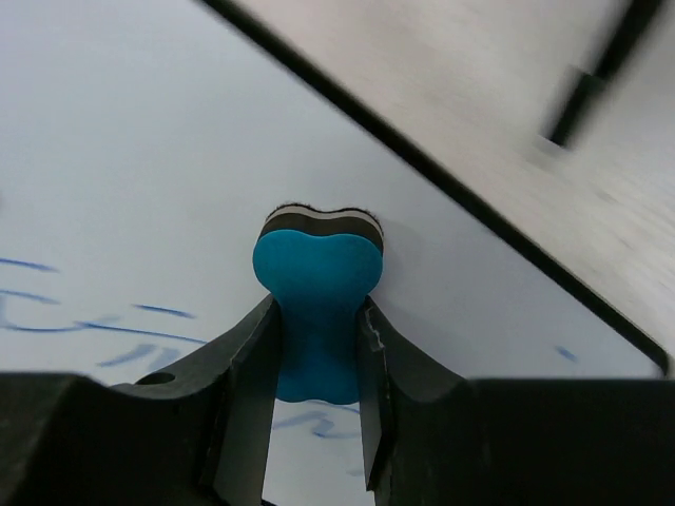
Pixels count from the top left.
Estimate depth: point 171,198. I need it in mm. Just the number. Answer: 152
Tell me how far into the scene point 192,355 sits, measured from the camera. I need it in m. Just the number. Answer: 0.091
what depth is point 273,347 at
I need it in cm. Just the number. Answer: 11.7
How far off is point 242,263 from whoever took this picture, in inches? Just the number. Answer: 5.9
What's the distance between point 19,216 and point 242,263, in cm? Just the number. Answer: 9.2
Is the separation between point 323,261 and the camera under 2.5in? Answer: No
